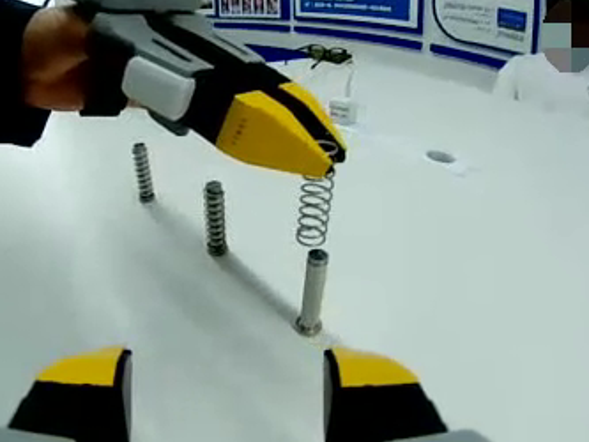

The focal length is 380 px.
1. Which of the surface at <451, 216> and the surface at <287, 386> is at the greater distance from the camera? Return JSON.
{"estimate": "surface at <451, 216>"}
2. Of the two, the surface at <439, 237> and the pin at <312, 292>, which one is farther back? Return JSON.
{"estimate": "surface at <439, 237>"}
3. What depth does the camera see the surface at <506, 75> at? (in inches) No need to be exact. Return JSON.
{"estimate_in": 42}
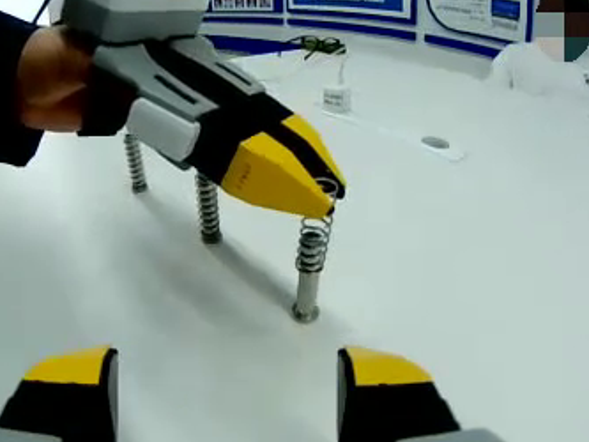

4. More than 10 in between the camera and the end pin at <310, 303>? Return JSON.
{"estimate": false}
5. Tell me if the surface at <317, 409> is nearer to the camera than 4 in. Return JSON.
{"estimate": false}
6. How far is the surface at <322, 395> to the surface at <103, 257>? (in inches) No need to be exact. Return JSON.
{"estimate_in": 7}
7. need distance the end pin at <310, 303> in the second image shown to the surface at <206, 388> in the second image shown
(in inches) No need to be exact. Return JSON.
{"estimate_in": 3}
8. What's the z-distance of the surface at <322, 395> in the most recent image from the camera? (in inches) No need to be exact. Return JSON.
{"estimate_in": 7}
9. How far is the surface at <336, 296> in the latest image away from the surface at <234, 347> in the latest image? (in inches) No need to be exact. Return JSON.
{"estimate_in": 3}
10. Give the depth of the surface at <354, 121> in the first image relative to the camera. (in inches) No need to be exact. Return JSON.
{"estimate_in": 22}
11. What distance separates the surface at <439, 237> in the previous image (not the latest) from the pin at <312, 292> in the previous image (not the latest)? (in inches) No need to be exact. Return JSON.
{"estimate_in": 6}
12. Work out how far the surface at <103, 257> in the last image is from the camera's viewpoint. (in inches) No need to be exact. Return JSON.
{"estimate_in": 10}
